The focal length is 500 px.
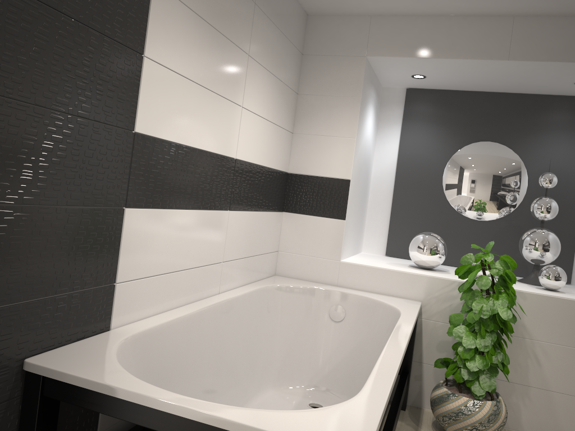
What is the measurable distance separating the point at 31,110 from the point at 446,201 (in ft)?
10.7

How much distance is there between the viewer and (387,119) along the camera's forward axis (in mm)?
4150

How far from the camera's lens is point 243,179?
2.80 metres

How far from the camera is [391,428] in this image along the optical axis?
7.49 feet

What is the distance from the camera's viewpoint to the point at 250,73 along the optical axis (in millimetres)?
2708

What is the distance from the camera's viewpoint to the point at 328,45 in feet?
11.3

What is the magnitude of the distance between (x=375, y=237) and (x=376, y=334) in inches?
49.4

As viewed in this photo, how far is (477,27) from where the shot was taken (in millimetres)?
3151

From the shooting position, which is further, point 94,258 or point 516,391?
point 516,391

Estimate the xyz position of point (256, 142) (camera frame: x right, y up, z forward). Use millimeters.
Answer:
(-179, 333, 2915)

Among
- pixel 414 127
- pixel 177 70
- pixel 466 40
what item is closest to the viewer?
pixel 177 70

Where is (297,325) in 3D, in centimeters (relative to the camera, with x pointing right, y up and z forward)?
(7, -82, 320)

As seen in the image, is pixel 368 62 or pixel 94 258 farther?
pixel 368 62

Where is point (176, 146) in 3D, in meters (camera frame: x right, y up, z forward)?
(-0.47, 0.22, 2.10)

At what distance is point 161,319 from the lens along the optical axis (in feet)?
6.68

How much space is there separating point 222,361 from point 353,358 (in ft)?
3.16

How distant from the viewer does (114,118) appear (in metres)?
1.70

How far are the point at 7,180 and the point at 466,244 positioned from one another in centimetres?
338

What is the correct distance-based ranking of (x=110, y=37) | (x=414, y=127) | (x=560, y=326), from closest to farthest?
(x=110, y=37), (x=560, y=326), (x=414, y=127)

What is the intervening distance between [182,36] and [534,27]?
2223mm

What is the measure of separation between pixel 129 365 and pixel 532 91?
134 inches

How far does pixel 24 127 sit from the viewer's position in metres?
1.36

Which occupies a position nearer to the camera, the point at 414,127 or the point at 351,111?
the point at 351,111
